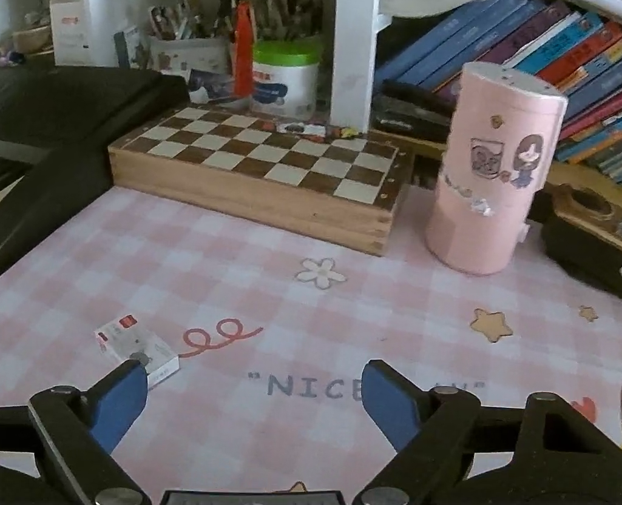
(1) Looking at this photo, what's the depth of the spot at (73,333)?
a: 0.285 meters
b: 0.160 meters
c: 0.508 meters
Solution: a
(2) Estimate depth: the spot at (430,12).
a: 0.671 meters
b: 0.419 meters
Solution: b
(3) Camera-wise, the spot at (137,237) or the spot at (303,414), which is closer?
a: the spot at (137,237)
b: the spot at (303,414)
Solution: b
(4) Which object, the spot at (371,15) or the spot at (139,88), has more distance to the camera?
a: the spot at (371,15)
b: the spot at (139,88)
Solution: b
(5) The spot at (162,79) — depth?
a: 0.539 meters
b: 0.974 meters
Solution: a
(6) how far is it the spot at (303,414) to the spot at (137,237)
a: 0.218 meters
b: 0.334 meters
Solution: a
